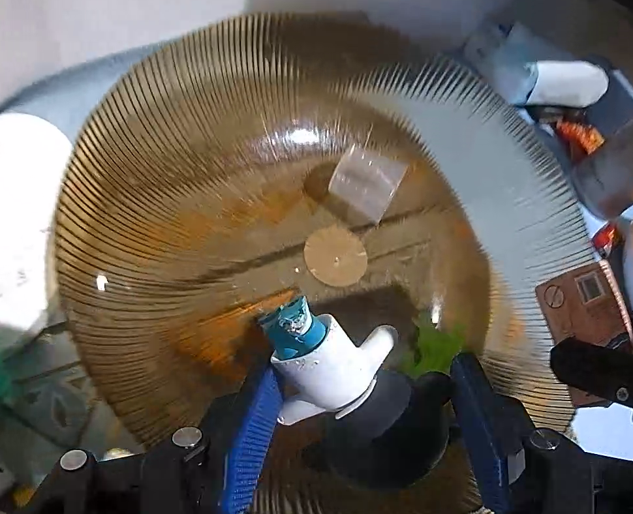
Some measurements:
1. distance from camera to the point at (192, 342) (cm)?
Close to 19.0 centimetres.
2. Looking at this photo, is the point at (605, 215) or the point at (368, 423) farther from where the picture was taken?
Probably the point at (605, 215).
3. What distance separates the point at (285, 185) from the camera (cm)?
Approximately 24.0 centimetres.
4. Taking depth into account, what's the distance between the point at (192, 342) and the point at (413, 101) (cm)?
About 21.6 centimetres.
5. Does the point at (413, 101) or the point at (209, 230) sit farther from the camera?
The point at (413, 101), it's more distant.
